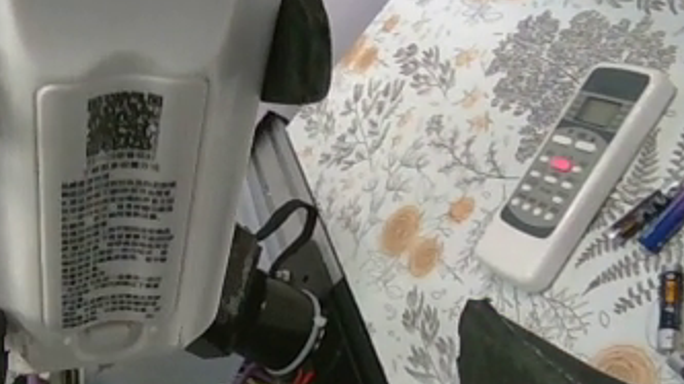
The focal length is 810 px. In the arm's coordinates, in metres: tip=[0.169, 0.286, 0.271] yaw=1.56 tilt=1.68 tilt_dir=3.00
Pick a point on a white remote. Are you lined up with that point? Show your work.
White remote: at (528, 243)
Spot straight below the gripper: (231, 326)
Error right in the picture ≈ -0.046 m (as if seen from straight overhead; perspective puts the point's pixel right of the landing spot)
Error up in the picture ≈ 0.225 m
Picture right, in the arm's axes = (cos(yaw), sin(yaw)) = (cos(1.56), sin(1.56)) = (0.011, 1.000)
Picture up, in the arm's axes = (-sin(yaw), cos(yaw)) = (-1.000, 0.011)
Move = error right * picture right + error up * picture up = -0.046 * (0.011, 1.000) + 0.225 * (-1.000, 0.011) = (-0.226, -0.044) m
Goal = tip + move = (0.169, 0.286) + (-0.226, -0.044) = (-0.057, 0.242) m
Distance to move = sqrt((-0.226)^2 + (-0.044)^2) = 0.230 m
Lined up (within 0.02 m)? 0.230 >= 0.02, so no
